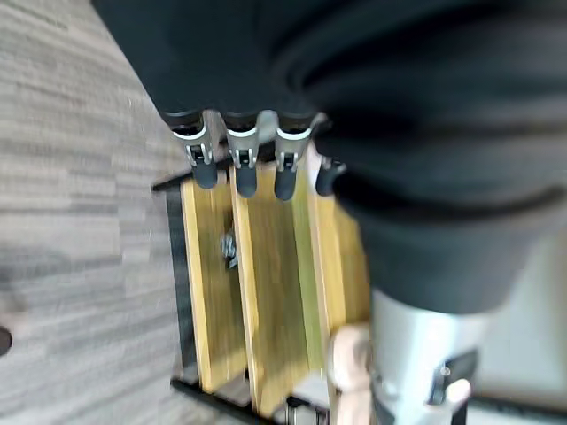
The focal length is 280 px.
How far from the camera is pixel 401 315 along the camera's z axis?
0.068m

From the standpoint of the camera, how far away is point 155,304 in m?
0.672

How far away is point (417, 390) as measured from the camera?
0.246ft

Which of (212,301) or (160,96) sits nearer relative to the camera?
(160,96)

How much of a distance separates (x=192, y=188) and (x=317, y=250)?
39.4cm

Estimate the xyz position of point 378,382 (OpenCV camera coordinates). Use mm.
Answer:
(27, 46, 84)

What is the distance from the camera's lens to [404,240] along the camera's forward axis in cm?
5.9

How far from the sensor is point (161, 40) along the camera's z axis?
60 mm

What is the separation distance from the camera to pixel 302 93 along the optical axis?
65mm

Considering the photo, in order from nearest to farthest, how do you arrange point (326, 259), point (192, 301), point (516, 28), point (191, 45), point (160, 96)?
point (516, 28) → point (191, 45) → point (160, 96) → point (326, 259) → point (192, 301)

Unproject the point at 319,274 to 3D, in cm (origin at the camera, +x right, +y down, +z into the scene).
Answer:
(4.8, 7.1, 43.4)

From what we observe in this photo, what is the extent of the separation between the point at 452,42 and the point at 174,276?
2.478 ft

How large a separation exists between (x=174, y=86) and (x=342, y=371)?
449 millimetres

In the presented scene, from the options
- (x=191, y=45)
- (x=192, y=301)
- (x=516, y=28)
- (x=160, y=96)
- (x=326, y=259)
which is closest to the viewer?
(x=516, y=28)

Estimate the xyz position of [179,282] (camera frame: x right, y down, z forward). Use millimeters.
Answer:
(-287, 138, 718)

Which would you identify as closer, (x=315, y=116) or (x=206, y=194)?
(x=315, y=116)

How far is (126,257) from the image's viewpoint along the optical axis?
63.2 cm

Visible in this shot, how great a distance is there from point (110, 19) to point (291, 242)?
2.025 feet

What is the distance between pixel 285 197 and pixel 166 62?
107mm

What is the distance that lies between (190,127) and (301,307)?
2.036 ft

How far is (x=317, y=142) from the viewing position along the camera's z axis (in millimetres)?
70

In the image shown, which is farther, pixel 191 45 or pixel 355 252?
pixel 355 252

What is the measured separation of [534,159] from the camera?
0.047 metres
